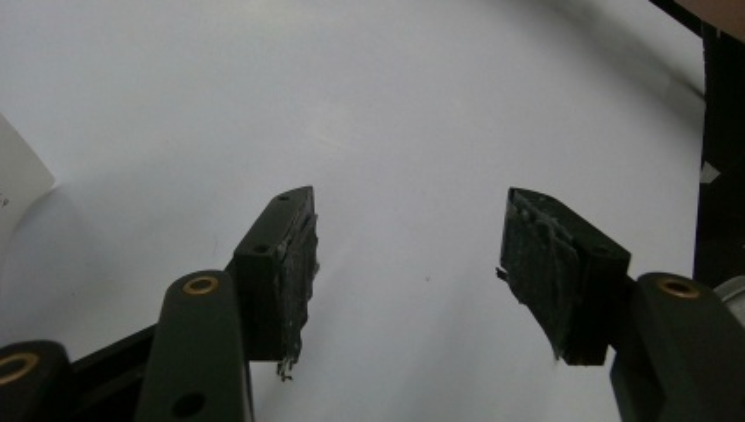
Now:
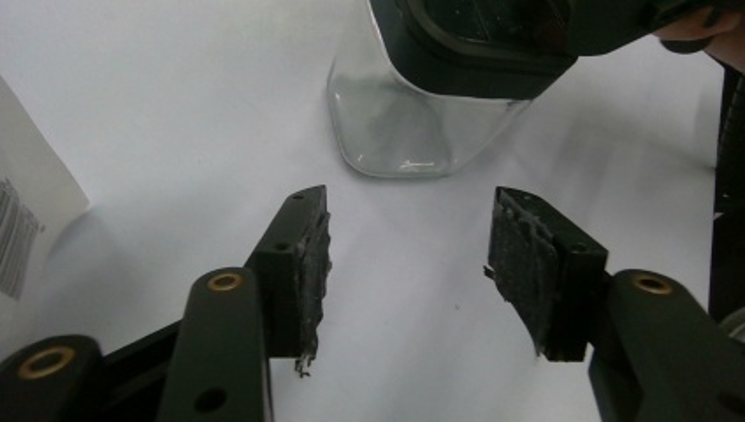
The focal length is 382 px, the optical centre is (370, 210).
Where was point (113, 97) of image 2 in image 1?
[83, 81]
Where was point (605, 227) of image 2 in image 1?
[587, 204]
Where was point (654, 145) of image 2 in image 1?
[638, 124]
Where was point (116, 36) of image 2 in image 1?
[87, 22]
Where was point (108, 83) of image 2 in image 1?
[77, 68]
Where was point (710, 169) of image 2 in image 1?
[697, 147]
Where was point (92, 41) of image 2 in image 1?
[62, 27]
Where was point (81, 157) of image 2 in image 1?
[49, 138]
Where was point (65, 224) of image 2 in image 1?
[31, 201]
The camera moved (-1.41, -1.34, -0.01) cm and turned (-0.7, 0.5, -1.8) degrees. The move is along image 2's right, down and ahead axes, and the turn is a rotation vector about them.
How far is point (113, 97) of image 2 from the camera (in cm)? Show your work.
Same point in image 1: (83, 81)
Lens distortion: small
Without the rotation = (83, 81) rotated by (0.7, -0.5, 1.8) degrees = (81, 66)
Disparity in x = 81 - 113 = -32 px
Pixels from centre = 81 - 370 = -289 px
Depth = (focal length * move right - pixels from centre * move ahead) / disparity = (382 * (-1.41) - (-289) * (-0.01)) / (-32) = (-538.62 - 2.89) / (-32) = -541.51 / (-32) = 16.9 cm
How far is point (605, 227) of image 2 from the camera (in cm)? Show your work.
Same point in image 1: (587, 204)
Lens distortion: small
Without the rotation = (587, 204) rotated by (0.7, -0.5, 1.8) degrees = (583, 206)
Disparity in x = 583 - 605 = -22 px
Pixels from centre = 583 - 370 = 213 px
Depth = (focal length * move right - pixels from centre * move ahead) / disparity = (382 * (-1.41) - 213 * (-0.01)) / (-22) = (-538.62 - (-2.13)) / (-22) = -536.49 / (-22) = 24.4 cm
